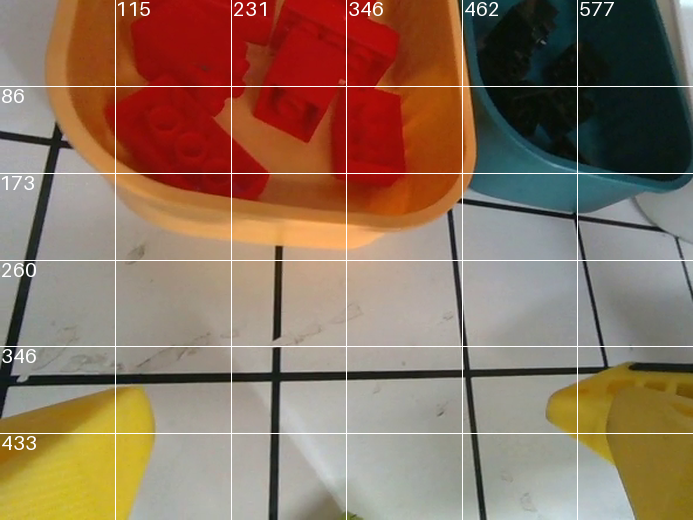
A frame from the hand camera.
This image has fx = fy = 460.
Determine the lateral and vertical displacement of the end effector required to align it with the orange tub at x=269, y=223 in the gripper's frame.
It needs 39 mm to the left and 4 mm up.
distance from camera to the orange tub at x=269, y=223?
It's roughly 167 mm from the lens.
